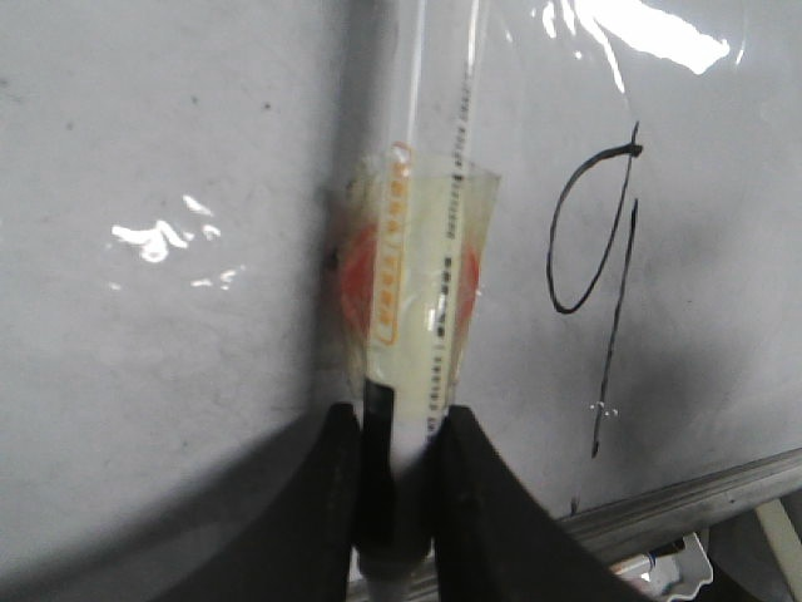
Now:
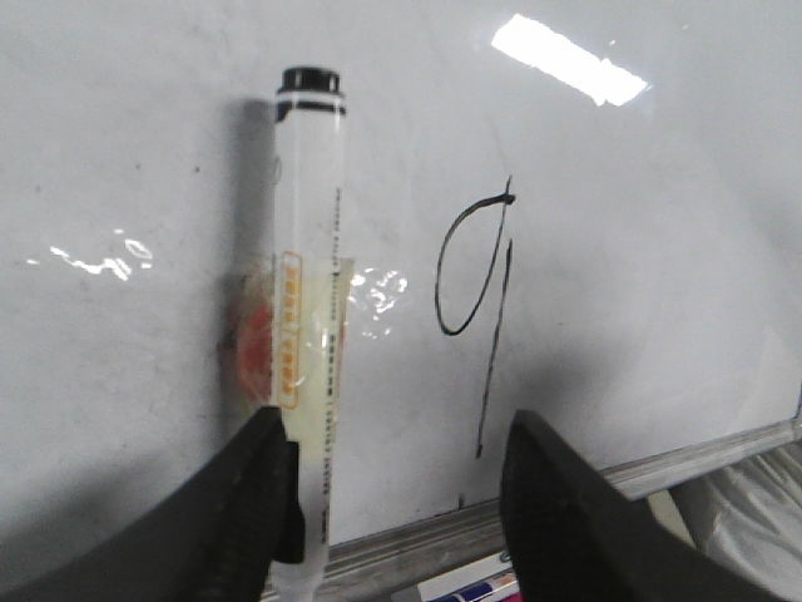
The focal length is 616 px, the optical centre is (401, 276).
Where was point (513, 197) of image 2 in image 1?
[640, 148]
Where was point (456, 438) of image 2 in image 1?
[569, 433]
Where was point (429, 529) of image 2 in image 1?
hidden
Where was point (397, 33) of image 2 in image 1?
out of view
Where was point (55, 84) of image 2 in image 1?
out of view
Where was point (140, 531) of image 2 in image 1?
on the gripper
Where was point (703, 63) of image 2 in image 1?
out of view
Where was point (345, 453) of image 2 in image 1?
hidden
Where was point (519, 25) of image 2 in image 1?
out of view
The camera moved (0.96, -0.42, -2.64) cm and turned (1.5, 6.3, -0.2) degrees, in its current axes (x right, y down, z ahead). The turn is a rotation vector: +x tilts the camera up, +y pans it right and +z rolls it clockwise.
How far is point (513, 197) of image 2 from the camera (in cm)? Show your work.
Match in image 1: (640, 148)
Lens distortion: small
Without the rotation = (640, 148) rotated by (-1.5, -6.3, 0.2) degrees = (564, 170)
Parallax in x = 564 − 513 = 51 px
Pixels from centre = 564 − 401 = 163 px
Depth = (focal length × move right − pixels from centre × move ahead) ÷ parallax = (616 × 0.96 − 163 × (-2.64)) ÷ 51 = (591.36 − (-430.32)) ÷ 51 = 1021.68 ÷ 51 = 20.0 cm
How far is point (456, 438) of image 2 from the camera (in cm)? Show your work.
Match in image 1: (569, 433)
Lens distortion: small
Without the rotation = (569, 433) rotated by (-1.5, -6.3, 0.2) degrees = (498, 447)
Parallax in x = 498 − 456 = 42 px
Pixels from centre = 498 − 401 = 97 px
Depth = (focal length × move right − pixels from centre × move ahead) ÷ parallax = (616 × 0.96 − 97 × (-2.64)) ÷ 42 = (591.36 − (-256.08)) ÷ 42 = 847.44 ÷ 42 = 20.2 cm
